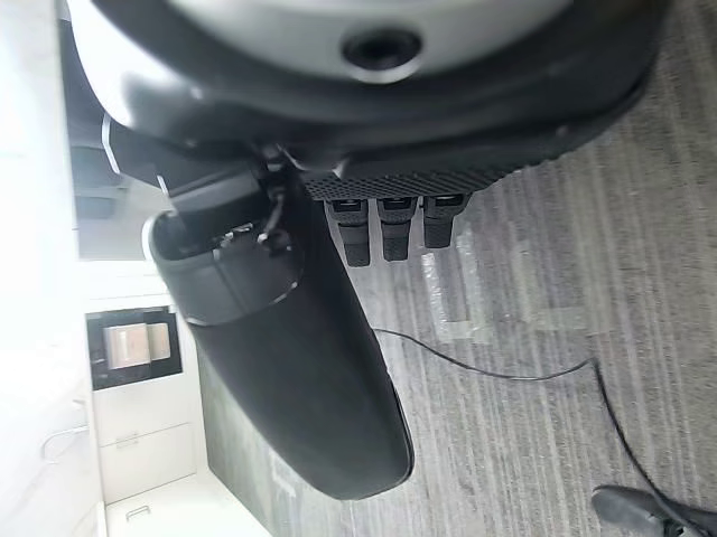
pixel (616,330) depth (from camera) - 54 cm
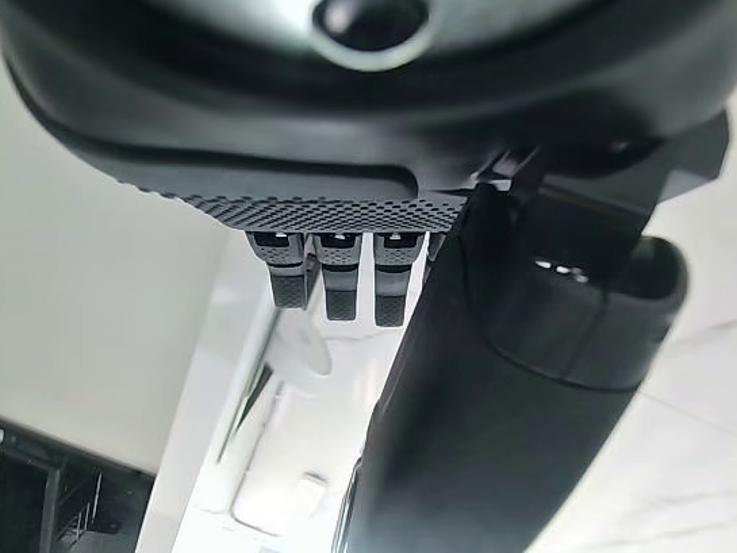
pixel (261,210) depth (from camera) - 9 cm
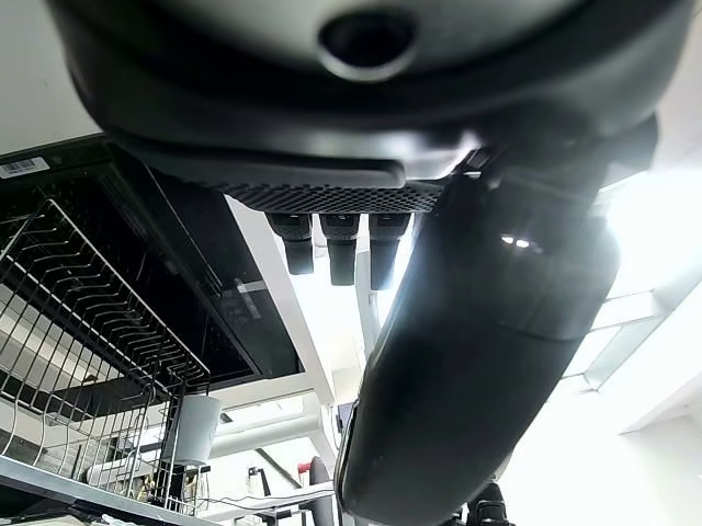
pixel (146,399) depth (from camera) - 71 cm
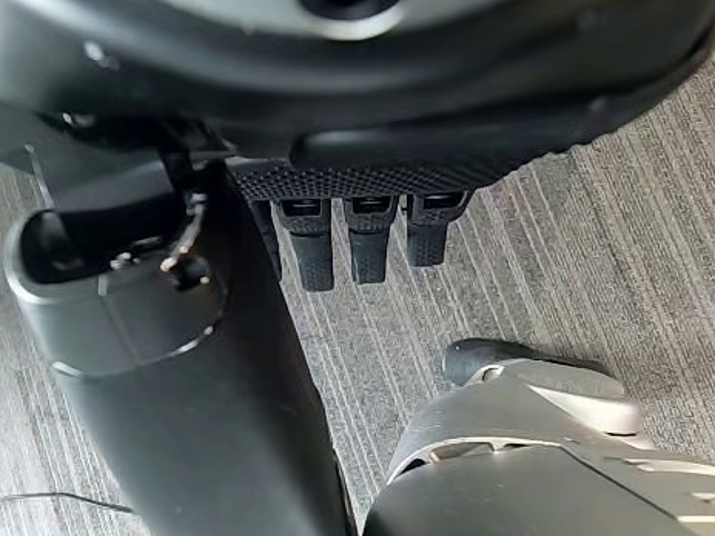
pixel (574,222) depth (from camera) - 59 cm
